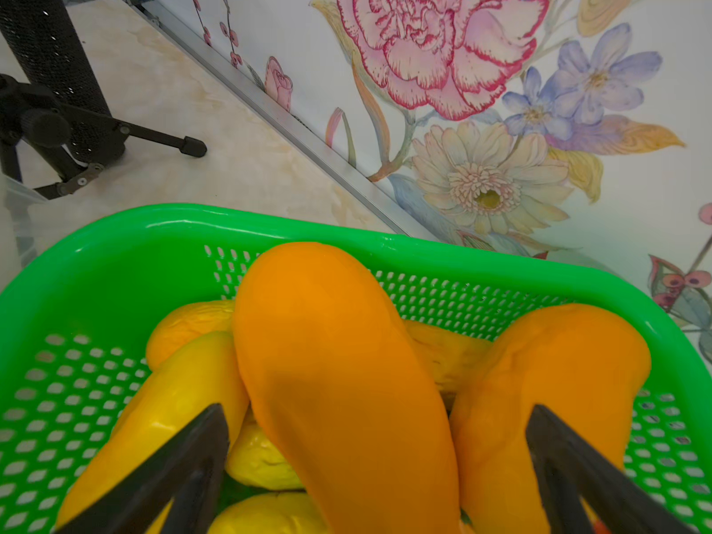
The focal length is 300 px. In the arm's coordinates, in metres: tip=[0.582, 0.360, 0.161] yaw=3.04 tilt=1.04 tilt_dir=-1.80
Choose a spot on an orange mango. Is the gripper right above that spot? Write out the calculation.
Orange mango: at (333, 370)
Where the gripper would land: (367, 432)
Offset right in the image: about -0.015 m
Offset up in the image: about 0.022 m
Image right, in the arm's axes = (cos(yaw), sin(yaw)) = (cos(3.04), sin(3.04)) = (-0.995, 0.101)
Image up, in the arm's axes = (-sin(yaw), cos(yaw)) = (-0.101, -0.995)
Move = offset right * image right + offset up * image up = -0.015 * (-0.995, 0.101) + 0.022 * (-0.101, -0.995) = (0.013, -0.023) m
Goal = tip + move = (0.582, 0.360) + (0.013, -0.023) = (0.595, 0.337) m
Length of the move = sqrt(0.013^2 + (-0.023)^2) = 0.026 m
Lined up (within 0.02 m)? 0.026 >= 0.02, so no
